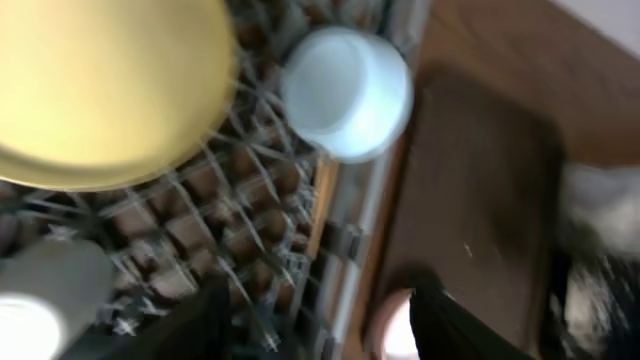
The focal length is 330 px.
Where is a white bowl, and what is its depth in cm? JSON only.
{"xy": [347, 85], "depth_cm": 26.2}
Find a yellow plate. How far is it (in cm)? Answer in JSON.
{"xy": [118, 65], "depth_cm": 21.6}
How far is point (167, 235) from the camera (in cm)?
31.0
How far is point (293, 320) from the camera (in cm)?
34.6
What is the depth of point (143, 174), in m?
0.216
